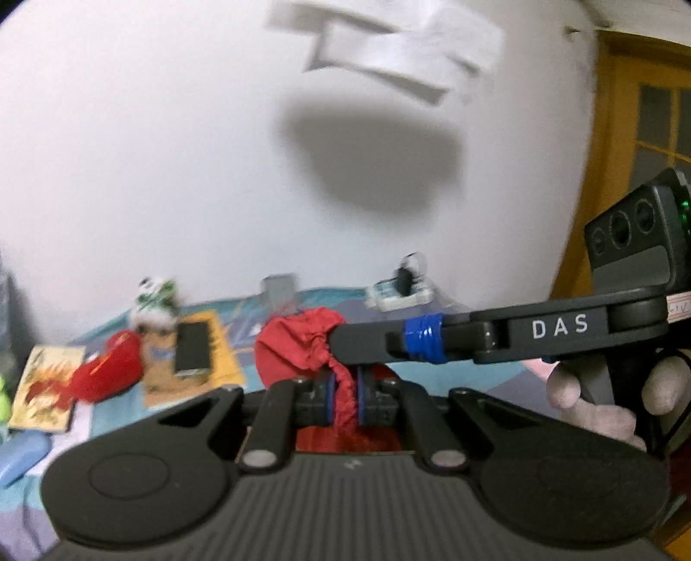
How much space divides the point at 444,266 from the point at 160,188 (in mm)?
813

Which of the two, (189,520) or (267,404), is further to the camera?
(267,404)

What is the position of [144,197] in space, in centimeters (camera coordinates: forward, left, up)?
(50.1, 40.7, 17.1)

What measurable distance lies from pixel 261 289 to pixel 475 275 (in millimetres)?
739

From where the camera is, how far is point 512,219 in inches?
41.96

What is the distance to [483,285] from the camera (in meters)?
1.13

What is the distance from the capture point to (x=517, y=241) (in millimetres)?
1137

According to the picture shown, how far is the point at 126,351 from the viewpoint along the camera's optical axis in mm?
460

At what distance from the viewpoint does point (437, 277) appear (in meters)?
0.99

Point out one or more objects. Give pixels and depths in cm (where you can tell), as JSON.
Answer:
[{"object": "power strip", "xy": [399, 294], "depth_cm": 81.1}, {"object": "red plush", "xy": [108, 371], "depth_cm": 40.5}, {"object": "red drawstring cloth", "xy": [297, 345]}, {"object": "wooden door", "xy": [638, 129]}]

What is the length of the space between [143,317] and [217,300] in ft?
0.59

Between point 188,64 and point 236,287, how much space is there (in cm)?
49.0

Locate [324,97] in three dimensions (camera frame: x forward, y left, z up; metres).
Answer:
(0.593, 0.067, 0.401)

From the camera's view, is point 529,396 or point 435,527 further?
point 529,396

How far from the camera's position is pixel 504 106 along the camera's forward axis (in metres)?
0.83

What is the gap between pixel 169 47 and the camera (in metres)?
0.39

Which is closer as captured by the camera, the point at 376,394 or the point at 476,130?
the point at 376,394

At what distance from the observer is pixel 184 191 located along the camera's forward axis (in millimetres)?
540
